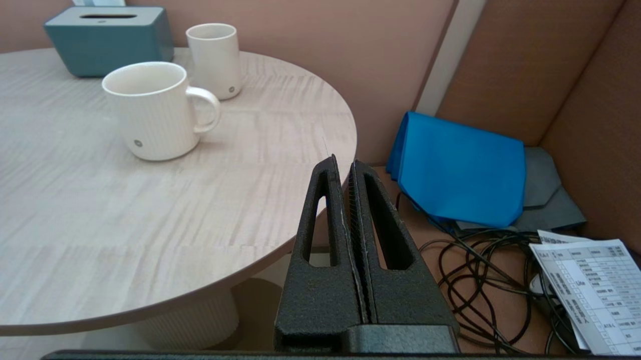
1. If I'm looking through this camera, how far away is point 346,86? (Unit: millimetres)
810 millimetres
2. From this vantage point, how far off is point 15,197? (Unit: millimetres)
362 millimetres
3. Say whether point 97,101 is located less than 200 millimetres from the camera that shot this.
No
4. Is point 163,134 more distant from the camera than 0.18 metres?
Yes
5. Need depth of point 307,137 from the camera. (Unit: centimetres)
46.5 centimetres
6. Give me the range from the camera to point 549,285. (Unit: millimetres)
562 millimetres
